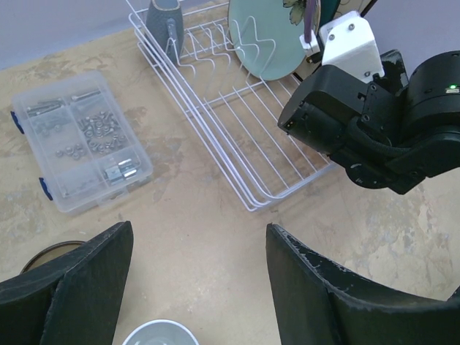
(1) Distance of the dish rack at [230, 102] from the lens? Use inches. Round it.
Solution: About 22 inches.
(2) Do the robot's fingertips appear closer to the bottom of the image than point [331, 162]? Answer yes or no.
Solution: Yes.
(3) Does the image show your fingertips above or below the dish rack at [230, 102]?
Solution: Below.
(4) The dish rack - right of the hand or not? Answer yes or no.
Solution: Yes.
